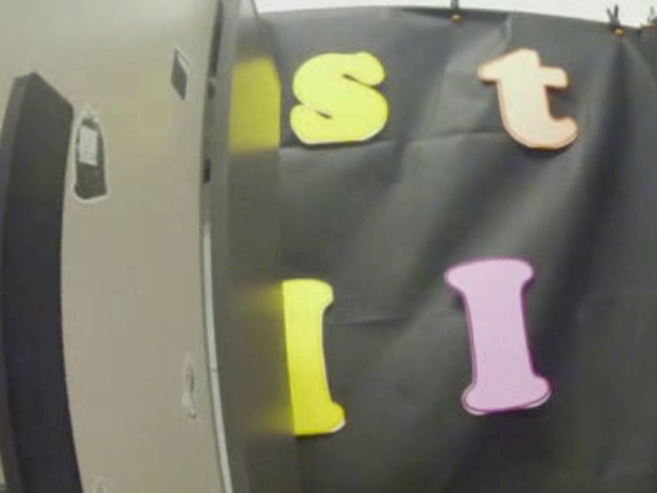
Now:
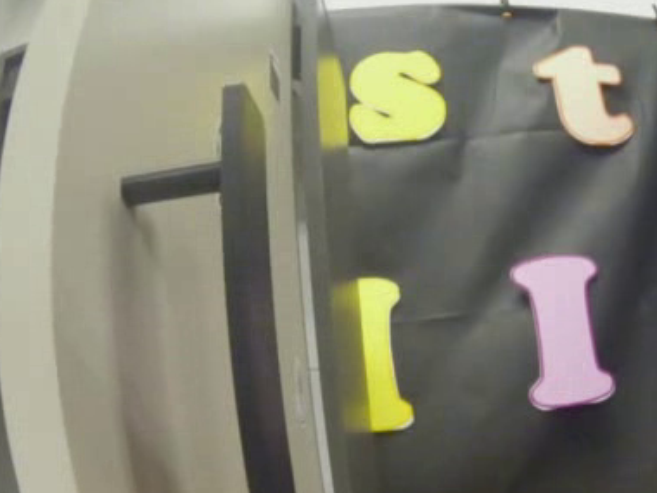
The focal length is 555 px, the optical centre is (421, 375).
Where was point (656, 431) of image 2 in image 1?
[594, 437]
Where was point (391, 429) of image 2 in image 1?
[318, 433]
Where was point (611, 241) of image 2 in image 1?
[550, 244]
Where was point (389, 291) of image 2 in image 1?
[321, 293]
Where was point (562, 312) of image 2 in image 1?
[497, 315]
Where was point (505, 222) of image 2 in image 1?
[442, 224]
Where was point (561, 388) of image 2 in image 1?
[494, 392]
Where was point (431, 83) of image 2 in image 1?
[374, 85]
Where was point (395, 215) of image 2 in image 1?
[330, 216]
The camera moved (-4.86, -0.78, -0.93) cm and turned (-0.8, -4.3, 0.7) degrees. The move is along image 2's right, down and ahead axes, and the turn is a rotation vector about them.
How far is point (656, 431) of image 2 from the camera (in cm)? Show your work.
Same point in image 1: (594, 437)
Lens distortion: too large to triangulate
Depth ≈ 97.2 cm
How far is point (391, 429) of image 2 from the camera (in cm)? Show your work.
Same point in image 1: (318, 433)
Lens distortion: too large to triangulate
Depth ≈ 98.3 cm
